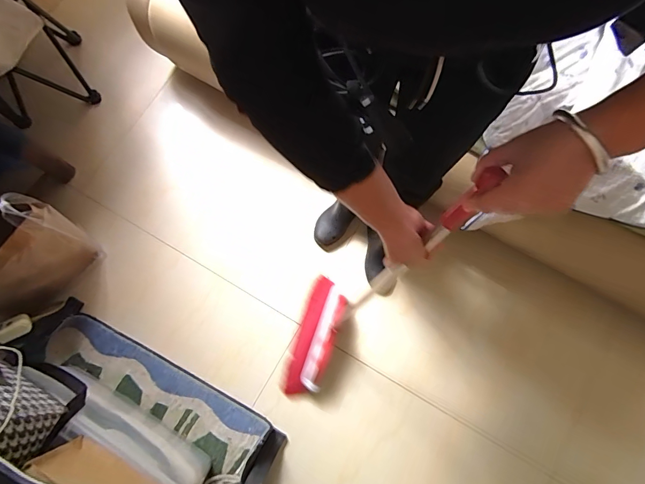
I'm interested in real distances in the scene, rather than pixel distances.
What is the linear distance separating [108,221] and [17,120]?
0.449m

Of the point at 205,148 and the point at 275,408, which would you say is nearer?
the point at 275,408

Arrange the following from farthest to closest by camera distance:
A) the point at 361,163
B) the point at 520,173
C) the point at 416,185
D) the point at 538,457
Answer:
1. the point at 538,457
2. the point at 416,185
3. the point at 361,163
4. the point at 520,173

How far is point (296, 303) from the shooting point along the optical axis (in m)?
1.200

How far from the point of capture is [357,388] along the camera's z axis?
1111 millimetres

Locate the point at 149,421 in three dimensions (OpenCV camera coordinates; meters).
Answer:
(-0.473, 0.491, 1.043)

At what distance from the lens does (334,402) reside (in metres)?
1.088

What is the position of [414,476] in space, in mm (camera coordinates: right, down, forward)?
(254, 650, 1068)

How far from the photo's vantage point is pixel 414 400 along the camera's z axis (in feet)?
3.664

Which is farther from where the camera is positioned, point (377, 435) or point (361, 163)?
point (377, 435)

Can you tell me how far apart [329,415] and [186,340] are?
0.464m

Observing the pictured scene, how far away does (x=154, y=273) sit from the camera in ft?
3.767

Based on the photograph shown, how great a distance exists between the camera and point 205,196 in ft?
4.137

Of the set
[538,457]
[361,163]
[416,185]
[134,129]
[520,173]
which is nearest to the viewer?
[520,173]

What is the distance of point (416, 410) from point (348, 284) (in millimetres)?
418

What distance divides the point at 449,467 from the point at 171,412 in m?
0.789

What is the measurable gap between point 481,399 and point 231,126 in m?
1.156

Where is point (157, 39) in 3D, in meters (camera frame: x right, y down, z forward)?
(-0.453, -0.557, 1.047)

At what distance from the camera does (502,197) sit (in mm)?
328

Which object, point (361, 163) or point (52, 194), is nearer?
point (361, 163)

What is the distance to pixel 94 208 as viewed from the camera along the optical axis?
1129 millimetres

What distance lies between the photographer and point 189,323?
44.23 inches

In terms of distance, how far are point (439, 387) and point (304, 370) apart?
1.328 feet
